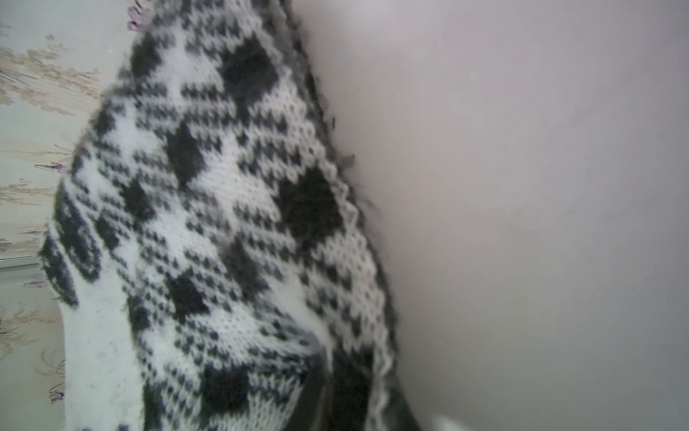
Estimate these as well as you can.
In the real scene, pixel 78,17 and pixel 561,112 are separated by 10 in, point to point.
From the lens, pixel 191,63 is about 3 in away.
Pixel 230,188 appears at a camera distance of 3 in.
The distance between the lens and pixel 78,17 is 6 in.
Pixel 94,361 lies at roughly 6 in from the camera.
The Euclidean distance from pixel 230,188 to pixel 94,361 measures 6 in.
